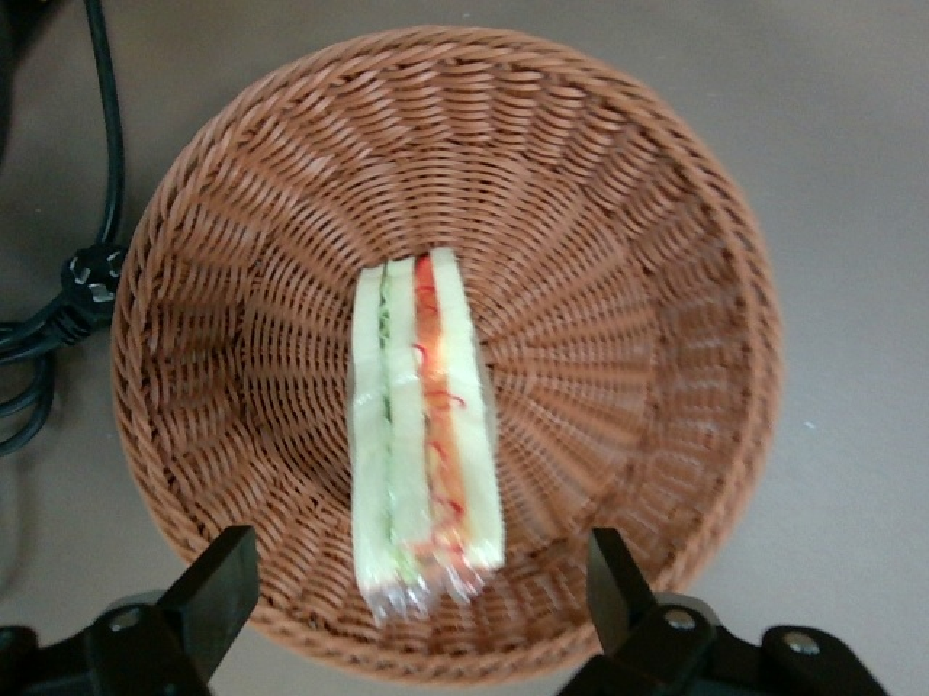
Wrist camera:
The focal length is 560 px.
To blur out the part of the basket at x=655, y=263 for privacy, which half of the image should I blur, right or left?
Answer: Right.
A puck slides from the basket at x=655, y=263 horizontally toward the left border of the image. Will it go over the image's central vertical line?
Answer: Yes.
